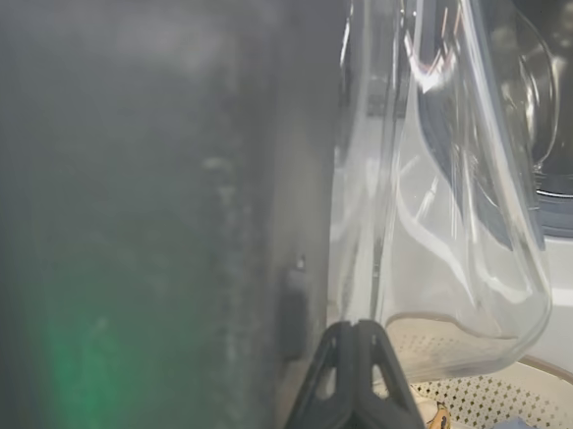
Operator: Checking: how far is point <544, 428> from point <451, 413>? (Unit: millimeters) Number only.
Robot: 119
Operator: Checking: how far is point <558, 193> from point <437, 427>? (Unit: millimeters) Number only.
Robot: 296
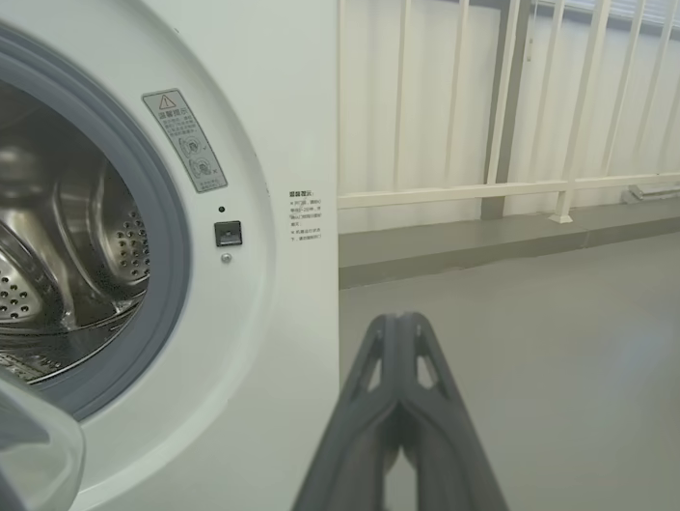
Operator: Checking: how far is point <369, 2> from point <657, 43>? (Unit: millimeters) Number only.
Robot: 949
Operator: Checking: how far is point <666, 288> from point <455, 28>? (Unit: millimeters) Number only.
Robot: 995
